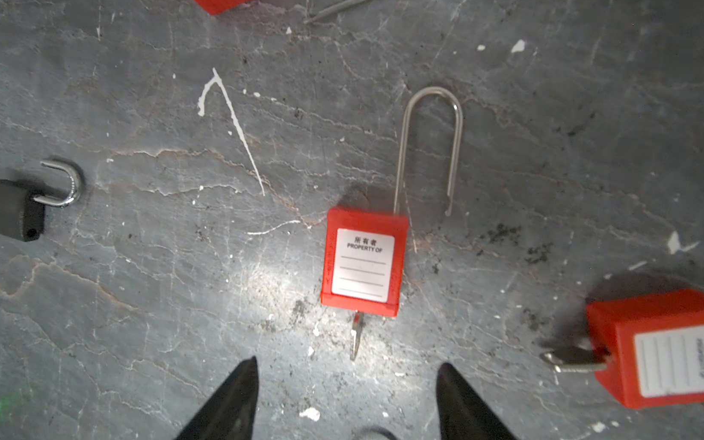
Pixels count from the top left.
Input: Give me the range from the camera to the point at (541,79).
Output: 13.4 cm
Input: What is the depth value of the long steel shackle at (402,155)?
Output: 14.8 cm
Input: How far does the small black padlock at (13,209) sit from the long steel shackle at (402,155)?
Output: 24.0 cm
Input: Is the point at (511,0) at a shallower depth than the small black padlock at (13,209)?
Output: Yep
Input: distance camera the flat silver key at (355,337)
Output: 16.7 cm
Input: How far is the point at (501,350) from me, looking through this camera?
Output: 15.6 cm
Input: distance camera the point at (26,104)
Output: 17.7 cm
